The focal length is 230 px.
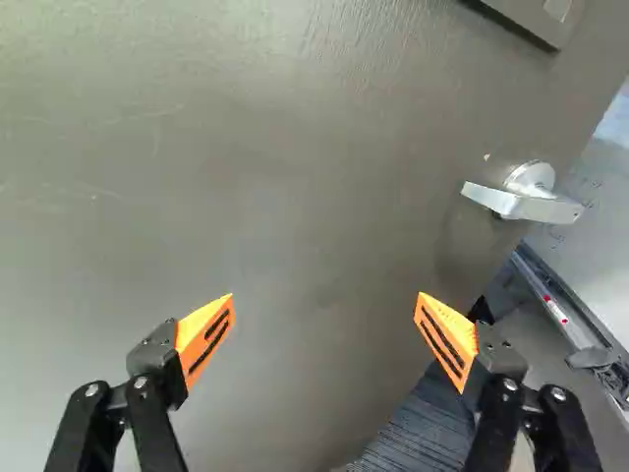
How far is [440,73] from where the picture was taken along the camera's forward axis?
0.217 meters

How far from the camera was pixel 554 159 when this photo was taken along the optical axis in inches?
12.30

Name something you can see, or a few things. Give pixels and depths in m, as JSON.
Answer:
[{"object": "silver metal lever", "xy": [531, 202], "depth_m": 0.262}]

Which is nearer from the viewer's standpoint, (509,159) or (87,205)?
(87,205)

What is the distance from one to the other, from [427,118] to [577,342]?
765mm

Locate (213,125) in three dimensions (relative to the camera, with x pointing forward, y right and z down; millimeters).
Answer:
(189, -89, -97)

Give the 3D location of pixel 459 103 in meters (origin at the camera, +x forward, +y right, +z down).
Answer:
(0.239, 0.141, -0.146)

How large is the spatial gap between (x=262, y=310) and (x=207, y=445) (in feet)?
1.325

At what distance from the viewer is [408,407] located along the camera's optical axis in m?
1.041

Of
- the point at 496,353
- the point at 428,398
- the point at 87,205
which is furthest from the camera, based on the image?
the point at 428,398

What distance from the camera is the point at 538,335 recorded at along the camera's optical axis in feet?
3.223

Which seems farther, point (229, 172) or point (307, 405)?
point (307, 405)

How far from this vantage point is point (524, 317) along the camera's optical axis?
1.119 meters

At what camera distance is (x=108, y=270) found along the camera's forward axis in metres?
0.230

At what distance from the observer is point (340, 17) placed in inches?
6.86

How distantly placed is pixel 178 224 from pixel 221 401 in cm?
34.9

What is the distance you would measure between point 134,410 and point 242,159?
185 millimetres

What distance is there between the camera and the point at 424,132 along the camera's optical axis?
0.244 m
